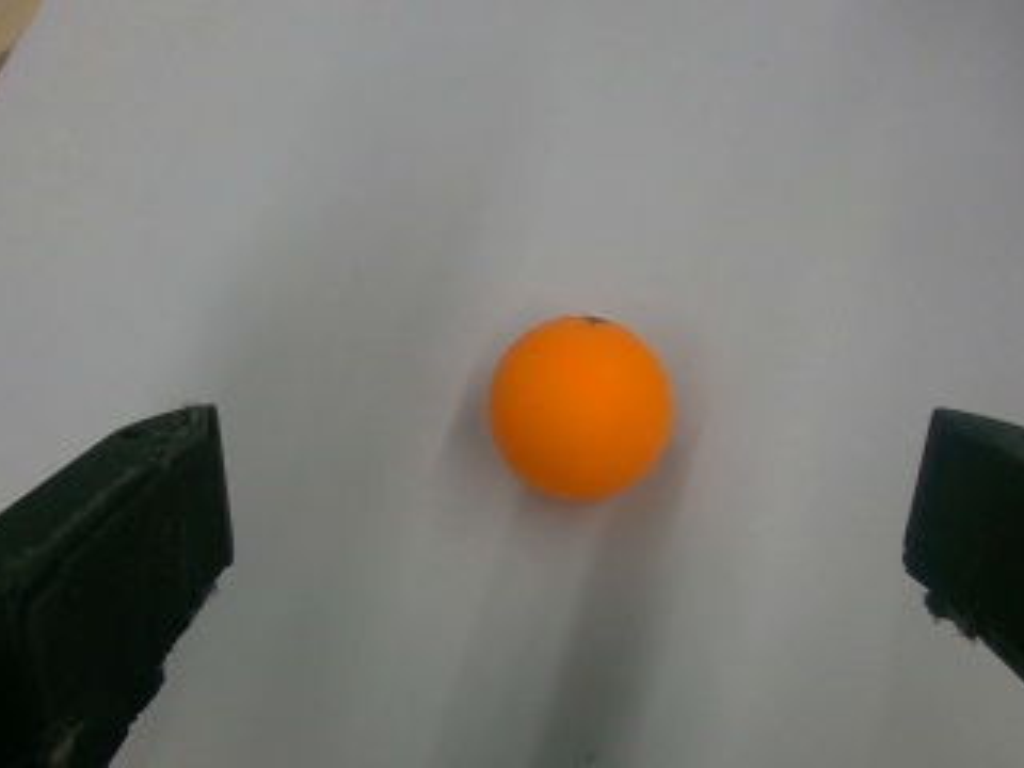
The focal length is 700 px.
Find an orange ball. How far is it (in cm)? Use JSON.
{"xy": [577, 401], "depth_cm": 14.2}
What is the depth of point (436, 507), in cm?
17.9
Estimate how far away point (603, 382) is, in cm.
14.3
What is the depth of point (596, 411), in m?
0.14
